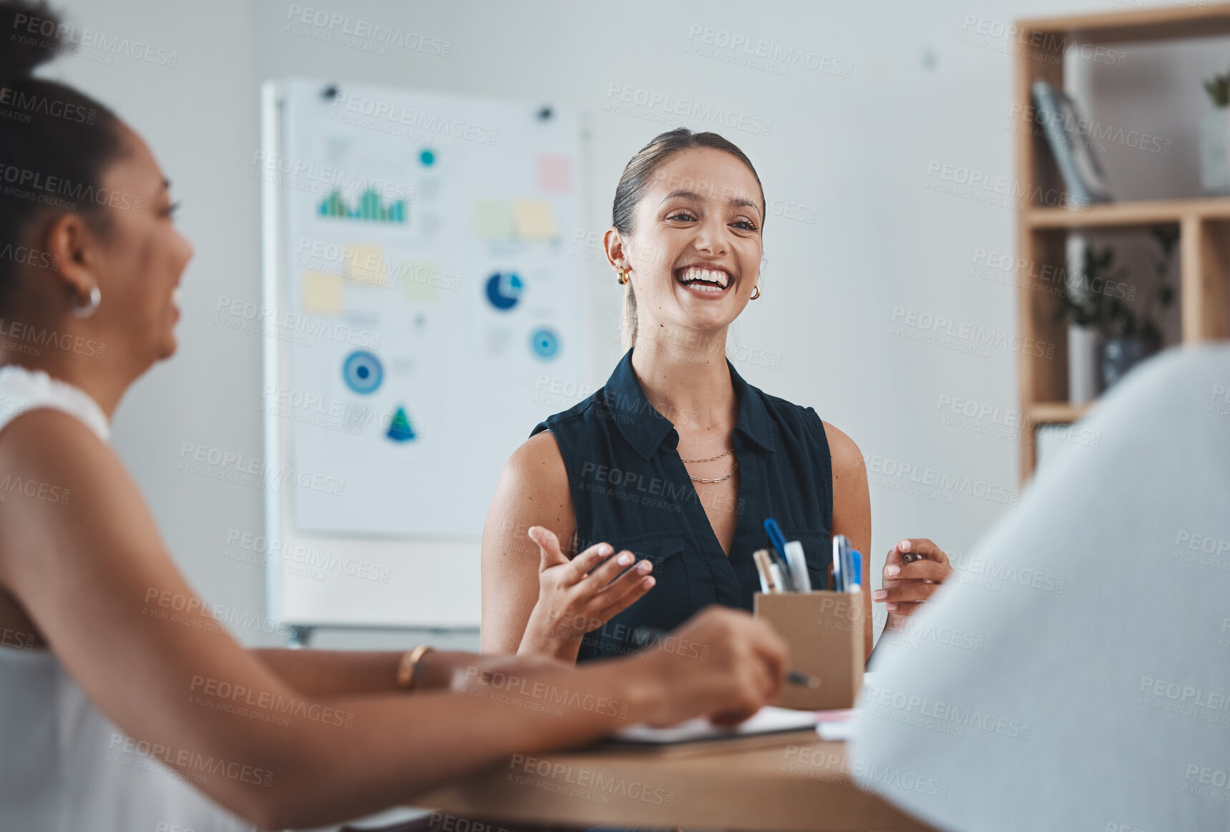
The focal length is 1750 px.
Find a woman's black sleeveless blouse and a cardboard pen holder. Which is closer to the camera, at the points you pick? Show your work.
Woman's black sleeveless blouse: pixel (672, 508), depth ~ 202.1 cm
Cardboard pen holder: pixel (818, 644), depth ~ 150.3 cm
Compare the depths: 150.3 < 202.1
Closer: cardboard pen holder
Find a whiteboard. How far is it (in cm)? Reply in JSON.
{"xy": [406, 337], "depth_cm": 323.4}
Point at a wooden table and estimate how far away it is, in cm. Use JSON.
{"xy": [675, 792], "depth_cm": 125.9}
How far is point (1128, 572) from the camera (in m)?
1.13
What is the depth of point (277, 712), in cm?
120.9
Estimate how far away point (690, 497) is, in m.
2.03
